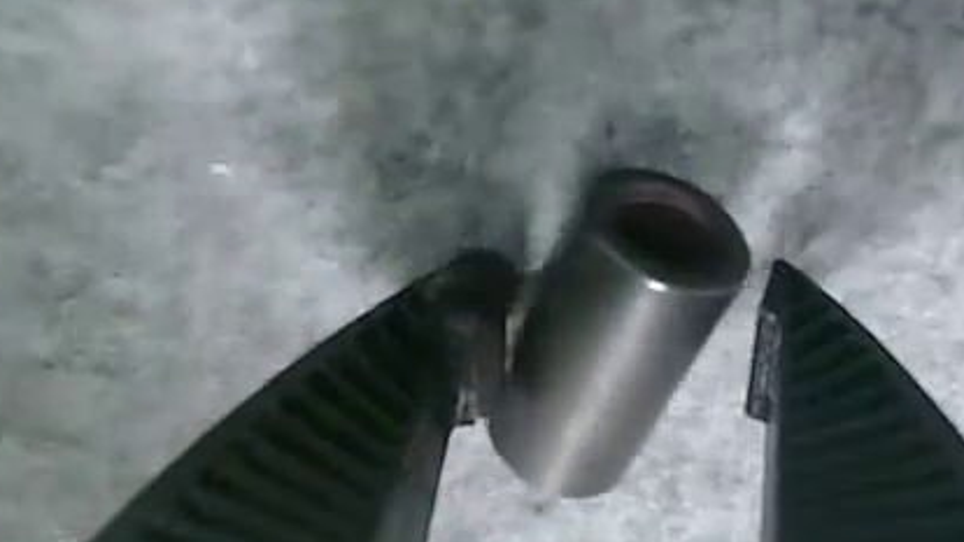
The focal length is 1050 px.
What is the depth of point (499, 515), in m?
0.146
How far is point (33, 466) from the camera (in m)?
0.126
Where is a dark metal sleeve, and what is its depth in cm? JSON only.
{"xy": [646, 271], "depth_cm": 9.6}
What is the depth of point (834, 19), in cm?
10.3
